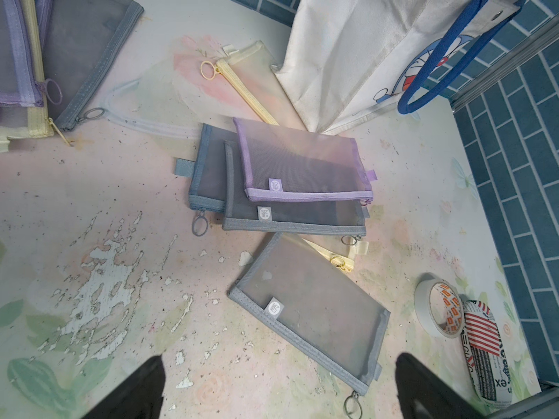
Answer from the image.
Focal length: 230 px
i need the depth for pixel <272, 84>
Reply in plain English. Around 43.4 cm.
Pixel <272, 84> and pixel <165, 236>: distance? Reply in plain English. Around 31.0 cm, point to point.
Which one is more distant from the lens: pixel <188, 97> or pixel <165, 236>? Reply in plain English. The farther one is pixel <188, 97>.
closer to camera: pixel <542, 365> or pixel <367, 63>? Reply in plain English. Pixel <367, 63>, by the look of it.
Pixel <329, 144> or pixel <84, 103>: which one is nearer the camera? Reply in plain English. Pretty sure it's pixel <84, 103>.
Can you measure pixel <188, 97> to pixel <367, 63>? Reply in plain English. ~25.5 cm
